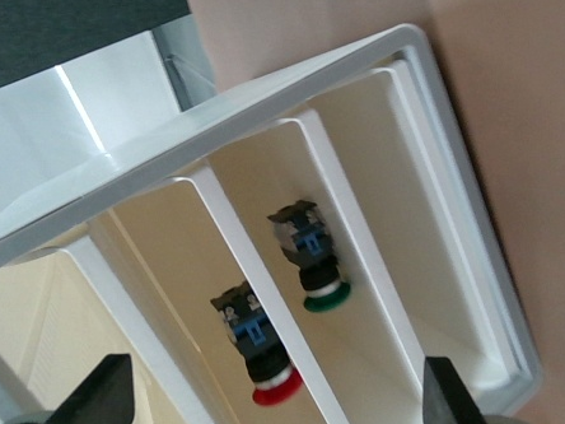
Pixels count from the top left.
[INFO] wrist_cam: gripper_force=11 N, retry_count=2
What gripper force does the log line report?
The log line reports a gripper force of 11 N.
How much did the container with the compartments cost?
The photo can't tell us that.
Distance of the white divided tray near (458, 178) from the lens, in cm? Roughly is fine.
31 cm
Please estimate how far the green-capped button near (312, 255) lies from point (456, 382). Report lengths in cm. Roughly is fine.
22 cm
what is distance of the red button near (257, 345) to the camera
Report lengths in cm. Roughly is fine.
33 cm
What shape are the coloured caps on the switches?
Round, like mushroom heads
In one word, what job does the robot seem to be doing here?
Sorting
